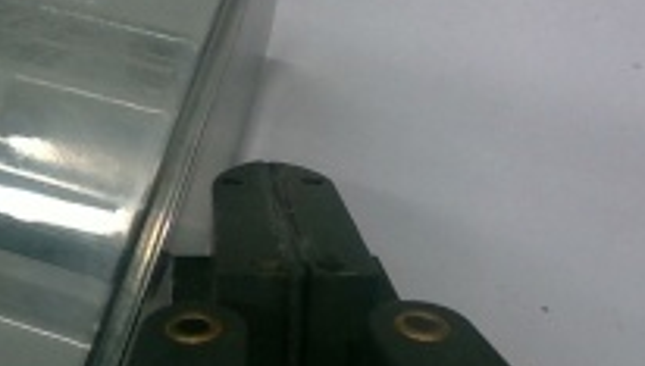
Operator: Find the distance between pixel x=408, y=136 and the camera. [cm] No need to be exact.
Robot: I'd estimate 14 cm.
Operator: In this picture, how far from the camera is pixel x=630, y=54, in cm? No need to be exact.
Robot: It's about 16 cm away.
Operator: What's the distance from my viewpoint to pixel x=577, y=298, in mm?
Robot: Close to 133 mm.
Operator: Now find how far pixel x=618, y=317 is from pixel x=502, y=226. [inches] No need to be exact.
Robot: Straight line: 1 in.
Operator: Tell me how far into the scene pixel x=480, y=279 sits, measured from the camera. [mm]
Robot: Maybe 132 mm.
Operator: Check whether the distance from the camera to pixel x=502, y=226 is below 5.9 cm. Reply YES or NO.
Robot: NO
